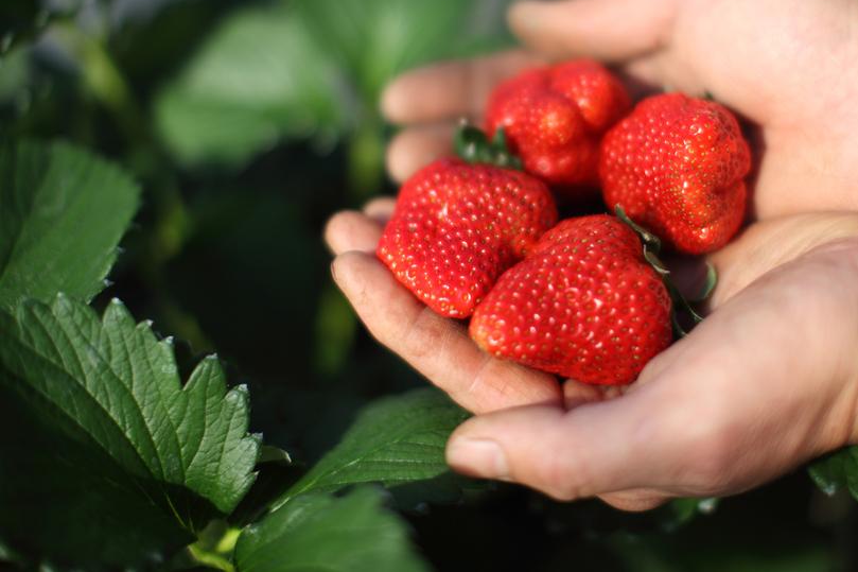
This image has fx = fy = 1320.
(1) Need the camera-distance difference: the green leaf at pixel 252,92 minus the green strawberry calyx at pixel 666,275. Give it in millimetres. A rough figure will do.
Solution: 163
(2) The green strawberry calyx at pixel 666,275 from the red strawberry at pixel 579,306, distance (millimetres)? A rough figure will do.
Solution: 27
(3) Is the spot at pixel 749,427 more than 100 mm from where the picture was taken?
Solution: yes
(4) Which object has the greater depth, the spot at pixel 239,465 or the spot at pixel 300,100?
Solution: spot at pixel 300,100
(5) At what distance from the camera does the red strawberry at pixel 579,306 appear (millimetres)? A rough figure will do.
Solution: 352
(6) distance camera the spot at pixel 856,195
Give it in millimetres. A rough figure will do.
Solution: 401
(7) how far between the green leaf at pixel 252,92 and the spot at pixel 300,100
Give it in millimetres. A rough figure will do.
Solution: 19
